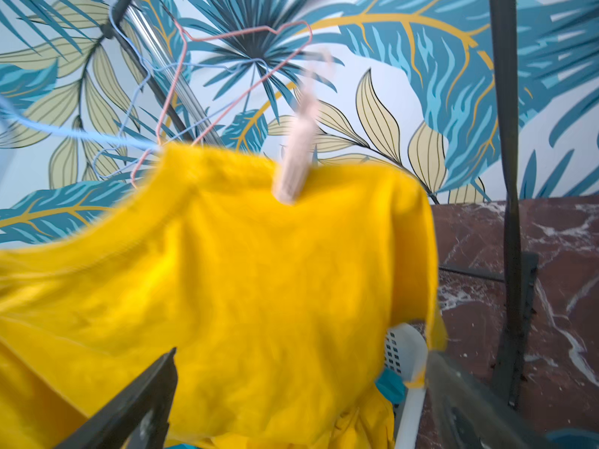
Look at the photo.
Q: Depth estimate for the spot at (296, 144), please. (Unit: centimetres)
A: 13.1 centimetres
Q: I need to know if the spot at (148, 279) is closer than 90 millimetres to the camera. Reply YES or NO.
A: NO
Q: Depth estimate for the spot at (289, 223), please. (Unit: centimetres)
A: 16.9 centimetres
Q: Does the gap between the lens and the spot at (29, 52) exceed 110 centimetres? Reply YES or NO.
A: NO
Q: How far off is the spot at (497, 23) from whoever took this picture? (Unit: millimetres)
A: 193 millimetres
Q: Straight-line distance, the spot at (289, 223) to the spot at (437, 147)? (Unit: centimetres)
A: 56.1 centimetres
